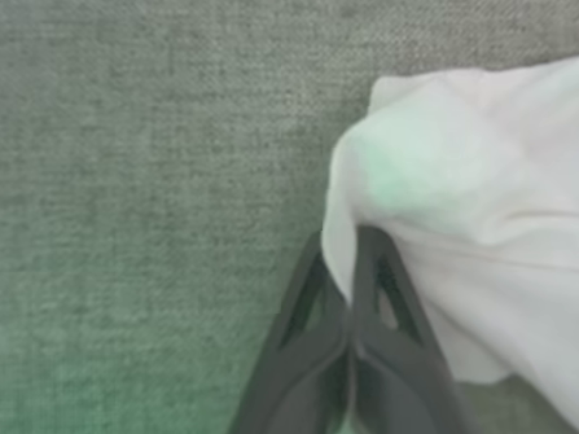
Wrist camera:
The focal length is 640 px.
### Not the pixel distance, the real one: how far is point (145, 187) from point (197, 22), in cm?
Roughly 2.8 cm in a straight line.

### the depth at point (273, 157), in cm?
That's 10.1 cm.

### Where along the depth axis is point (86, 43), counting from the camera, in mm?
Estimated at 103 mm.

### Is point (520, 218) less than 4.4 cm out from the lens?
nope

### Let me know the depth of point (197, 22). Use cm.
10.2 cm from the camera.

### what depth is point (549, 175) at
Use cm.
It's about 9.2 cm away.

